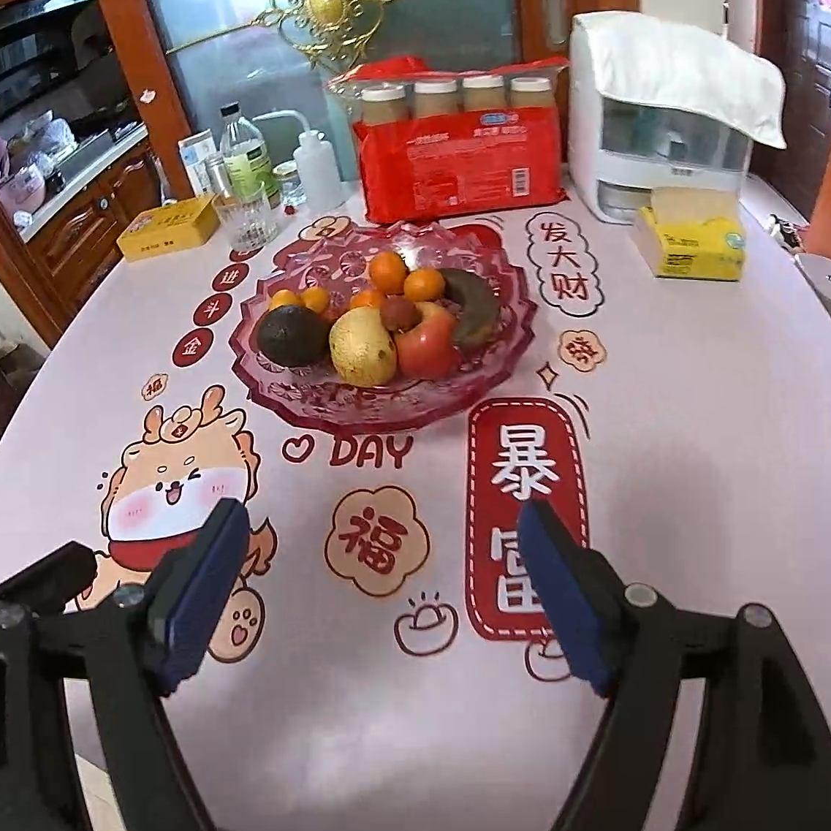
<question>After turning this image 90 degrees to the right, is the yellow tissue pack in the bottom or top half?</question>
<answer>bottom</answer>
<question>If motion from the red apple's position to the dark avocado's position continued one more equal step, would it end up to the right or left of the dark avocado?</question>
<answer>left</answer>
<question>Laying a cloth over one half of the frame, right or left, which half leaves the part of the yellow tin at pixel x=170, y=226 uncovered?</question>
<answer>right</answer>
<question>If the image were wrongly displayed as its mirror image, which way would one look from the yellow pear to find the yellow tissue pack, left or right?</question>
<answer>left</answer>
<question>Looking from the camera, on which side of the dark banana would you fail to find the dark avocado, left or right?</question>
<answer>right</answer>
<question>Should a rope on the yellow tin at pixel x=170, y=226 be pulled rightwards to centre it in the frame?</question>
<answer>yes</answer>
